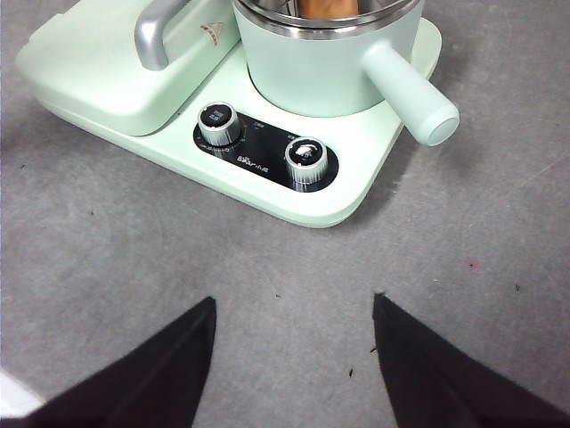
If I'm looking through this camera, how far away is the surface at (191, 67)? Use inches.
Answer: ~14.3 in
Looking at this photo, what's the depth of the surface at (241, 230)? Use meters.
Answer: ~0.365 m
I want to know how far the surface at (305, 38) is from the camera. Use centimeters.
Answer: ~28.8 cm
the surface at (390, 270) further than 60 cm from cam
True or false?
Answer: false
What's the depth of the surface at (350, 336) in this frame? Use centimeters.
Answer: ~31.1 cm
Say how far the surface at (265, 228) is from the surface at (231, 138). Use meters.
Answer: ~0.086 m
